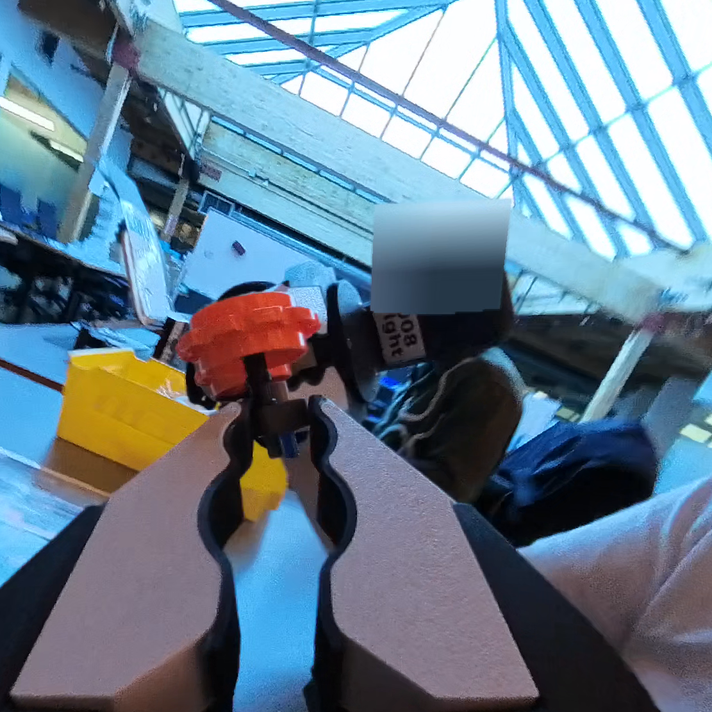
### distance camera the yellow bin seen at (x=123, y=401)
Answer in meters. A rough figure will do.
approximately 0.57 meters

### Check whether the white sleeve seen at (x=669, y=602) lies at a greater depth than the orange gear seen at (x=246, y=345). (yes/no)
yes

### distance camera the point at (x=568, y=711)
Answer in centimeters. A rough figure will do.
approximately 6 centimeters

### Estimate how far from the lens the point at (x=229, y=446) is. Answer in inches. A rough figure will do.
approximately 4 inches

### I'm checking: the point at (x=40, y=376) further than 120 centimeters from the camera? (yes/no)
no

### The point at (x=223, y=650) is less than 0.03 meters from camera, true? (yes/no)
no

